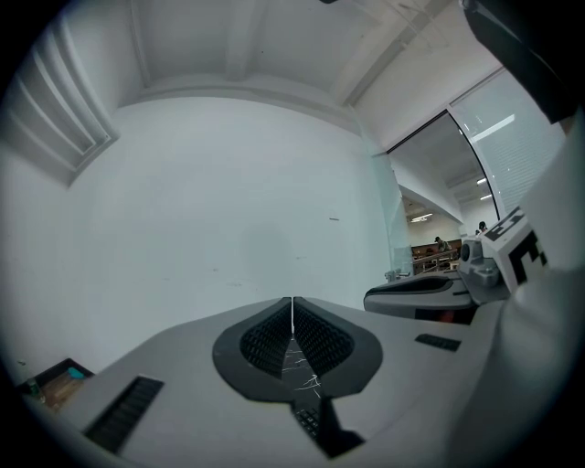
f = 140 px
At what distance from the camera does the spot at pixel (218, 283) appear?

65.9 centimeters

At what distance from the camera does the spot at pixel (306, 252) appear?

84.8 centimeters

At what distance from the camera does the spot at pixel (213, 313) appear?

61.8 centimeters

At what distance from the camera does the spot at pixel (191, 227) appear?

65.8 centimeters

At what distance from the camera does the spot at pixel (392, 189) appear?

117.5 centimeters

